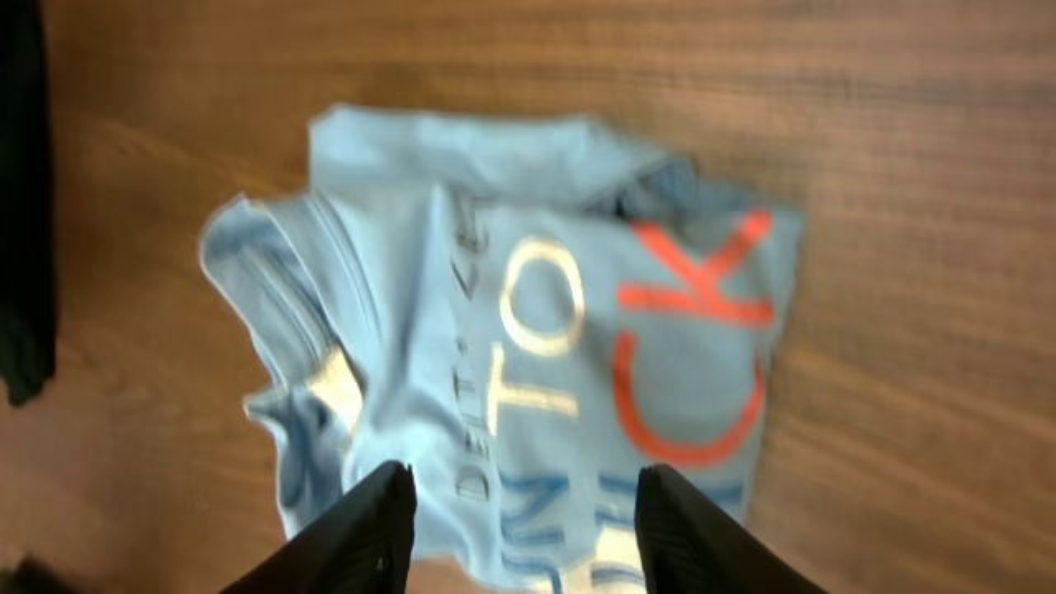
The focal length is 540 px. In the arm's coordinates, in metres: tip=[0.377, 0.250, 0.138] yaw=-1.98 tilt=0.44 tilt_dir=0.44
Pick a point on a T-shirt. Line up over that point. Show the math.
T-shirt: pixel (512, 294)
Where the gripper would land: (616, 360)
Gap right in the picture ≈ -0.036 m
Gap up in the picture ≈ 0.021 m
Picture right, in the arm's axes = (cos(yaw), sin(yaw)) = (cos(-1.98), sin(-1.98)) = (-0.398, -0.917)
Picture up, in the arm's axes = (-sin(yaw), cos(yaw)) = (0.917, -0.398)
Move = gap right × picture right + gap up × picture up = -0.036 × (-0.398, -0.917) + 0.021 × (0.917, -0.398) = (0.034, 0.025) m
New position = tip + move = (0.377, 0.250) + (0.034, 0.025) = (0.411, 0.275) m
Distance to move = √(0.034² + 0.025²) = 0.042 m
Lined up to begin with (within 0.02 m)? 0.042 ≥ 0.02, so no
